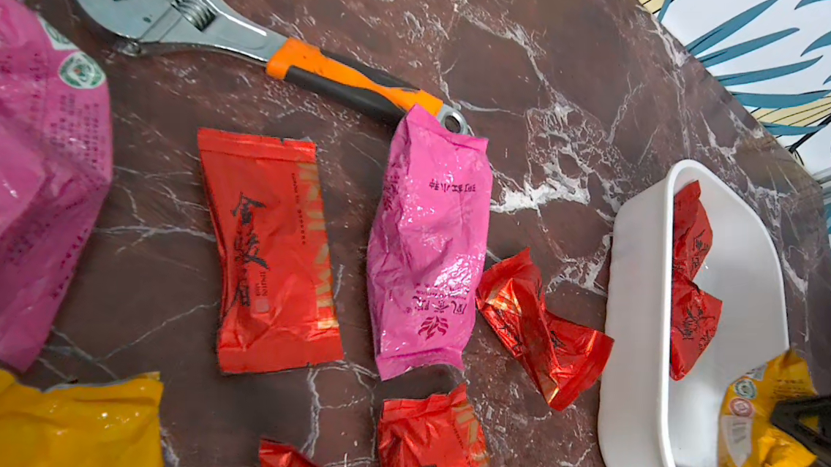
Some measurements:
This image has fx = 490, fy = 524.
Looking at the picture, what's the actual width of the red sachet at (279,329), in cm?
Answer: Approximately 4.7 cm.
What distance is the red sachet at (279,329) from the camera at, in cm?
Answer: Depth: 22.7 cm.
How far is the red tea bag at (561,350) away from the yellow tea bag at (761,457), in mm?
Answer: I'd say 150 mm.
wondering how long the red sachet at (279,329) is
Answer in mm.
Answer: I'd guess 106 mm.
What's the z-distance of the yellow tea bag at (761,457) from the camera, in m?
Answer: 0.318 m.
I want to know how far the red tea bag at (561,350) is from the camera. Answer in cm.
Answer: I'd say 29.9 cm.
